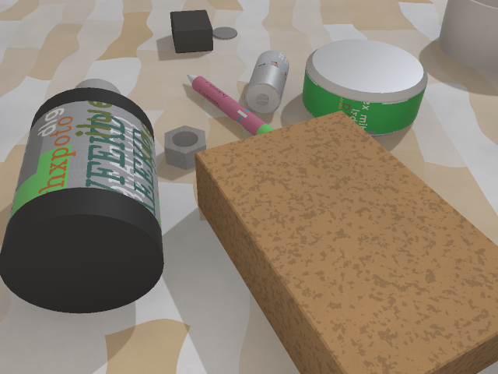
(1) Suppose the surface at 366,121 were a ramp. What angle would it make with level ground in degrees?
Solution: 90 degrees
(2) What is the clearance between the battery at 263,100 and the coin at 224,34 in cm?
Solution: 7 cm
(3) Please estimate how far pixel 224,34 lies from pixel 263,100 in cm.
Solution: 13 cm
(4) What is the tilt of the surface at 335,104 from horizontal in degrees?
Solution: 90 degrees
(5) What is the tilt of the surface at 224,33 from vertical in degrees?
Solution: 90 degrees
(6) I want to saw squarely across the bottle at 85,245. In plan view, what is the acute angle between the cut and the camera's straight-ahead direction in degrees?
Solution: 79 degrees
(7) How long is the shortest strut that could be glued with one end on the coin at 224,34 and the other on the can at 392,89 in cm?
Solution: 10 cm
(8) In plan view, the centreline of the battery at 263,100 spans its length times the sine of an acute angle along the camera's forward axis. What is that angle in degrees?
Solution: 79 degrees
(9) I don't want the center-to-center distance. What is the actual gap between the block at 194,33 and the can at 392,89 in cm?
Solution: 10 cm
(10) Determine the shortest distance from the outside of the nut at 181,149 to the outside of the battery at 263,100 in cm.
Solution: 5 cm
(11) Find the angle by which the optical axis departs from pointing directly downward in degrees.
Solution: 47 degrees
